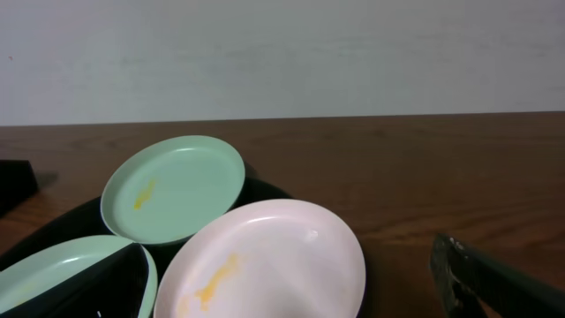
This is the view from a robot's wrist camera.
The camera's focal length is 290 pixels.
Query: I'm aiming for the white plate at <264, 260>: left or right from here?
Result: Left.
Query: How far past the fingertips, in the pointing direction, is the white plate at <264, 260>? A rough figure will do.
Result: 14 centimeters.
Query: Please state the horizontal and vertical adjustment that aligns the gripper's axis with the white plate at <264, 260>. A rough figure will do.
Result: Left by 2 centimeters; down by 14 centimeters.
